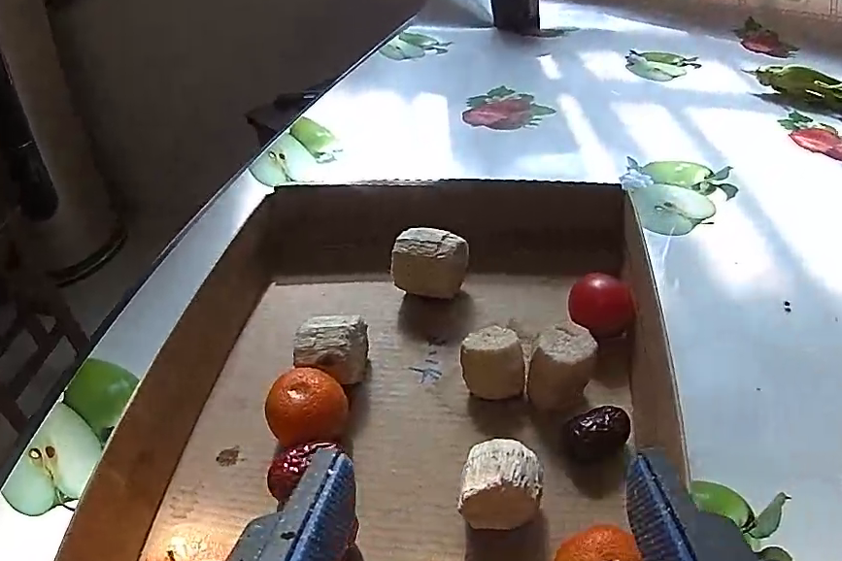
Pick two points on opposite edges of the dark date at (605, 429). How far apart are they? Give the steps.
Real size ~ 2.7 cm
Opposite edges: (564, 450), (628, 418)
Apparent size = sqrt((628 - 564)**2 + (450 - 418)**2) = 72 px
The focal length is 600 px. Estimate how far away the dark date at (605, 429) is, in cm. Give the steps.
Distance from the camera = focal length * real size / apparent size = 600 * 2.7 / 72 = 22.5 cm
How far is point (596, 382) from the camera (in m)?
0.25
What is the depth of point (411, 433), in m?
0.23
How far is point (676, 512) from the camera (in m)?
0.09
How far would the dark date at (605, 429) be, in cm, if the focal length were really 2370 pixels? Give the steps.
Distance from the camera = focal length * real size / apparent size = 2370 * 2.7 / 72 = 88.9 cm
